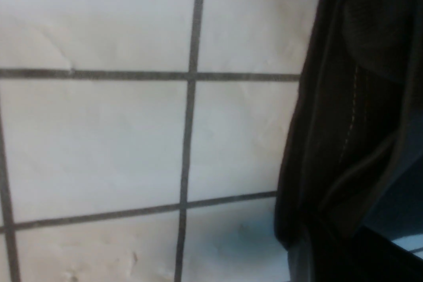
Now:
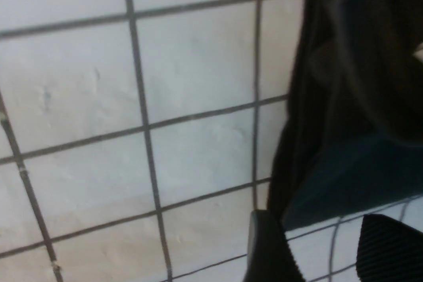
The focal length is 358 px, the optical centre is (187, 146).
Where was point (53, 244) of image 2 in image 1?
out of view
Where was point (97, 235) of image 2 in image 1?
out of view
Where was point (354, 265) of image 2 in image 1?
out of view
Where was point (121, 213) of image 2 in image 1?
out of view
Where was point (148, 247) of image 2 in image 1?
out of view
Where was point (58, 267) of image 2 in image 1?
out of view
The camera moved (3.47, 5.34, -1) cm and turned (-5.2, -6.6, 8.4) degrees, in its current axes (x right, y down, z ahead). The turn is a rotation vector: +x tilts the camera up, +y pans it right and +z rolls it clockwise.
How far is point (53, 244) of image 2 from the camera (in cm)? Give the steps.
In image 1: out of view, so can't triangulate
Depth by eye ~ 14.3 cm
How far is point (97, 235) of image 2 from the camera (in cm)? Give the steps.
In image 1: out of view, so can't triangulate
Depth by eye ~ 14.8 cm
